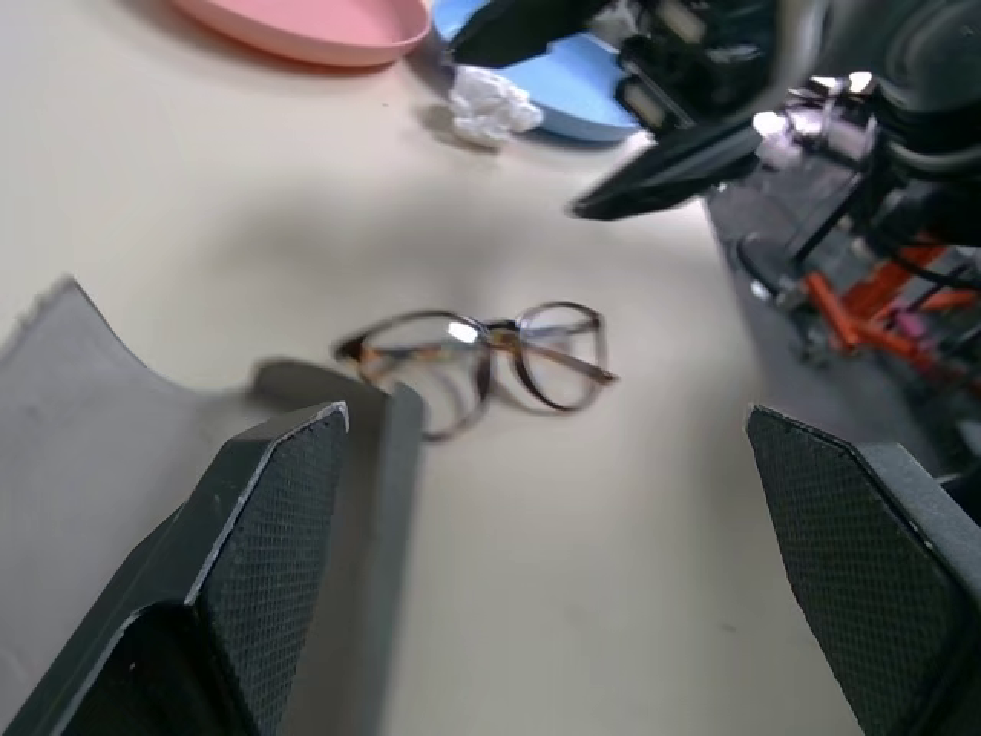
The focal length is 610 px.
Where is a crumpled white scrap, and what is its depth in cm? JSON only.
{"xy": [488, 105], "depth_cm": 38.7}
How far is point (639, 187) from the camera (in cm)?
19.8
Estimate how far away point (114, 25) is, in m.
0.33
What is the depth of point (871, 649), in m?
0.07
